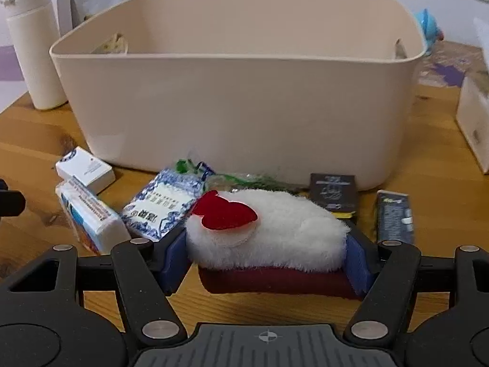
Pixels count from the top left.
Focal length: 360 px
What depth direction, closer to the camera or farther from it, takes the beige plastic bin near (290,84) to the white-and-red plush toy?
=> closer
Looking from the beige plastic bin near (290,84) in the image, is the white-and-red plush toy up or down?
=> down
